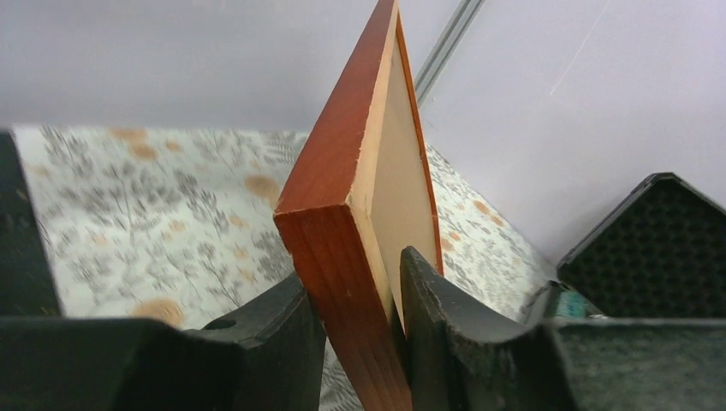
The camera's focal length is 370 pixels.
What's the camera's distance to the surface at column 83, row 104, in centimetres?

Approx. 44.6 cm.

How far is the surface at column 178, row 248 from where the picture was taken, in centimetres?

Approx. 35.8 cm.

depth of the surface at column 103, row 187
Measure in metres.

Approx. 0.367 m.

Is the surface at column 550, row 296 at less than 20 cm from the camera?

No.

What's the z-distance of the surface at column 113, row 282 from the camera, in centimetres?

Approx. 30.6 cm.

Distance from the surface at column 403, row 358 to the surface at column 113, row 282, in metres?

Approx. 0.293 m.

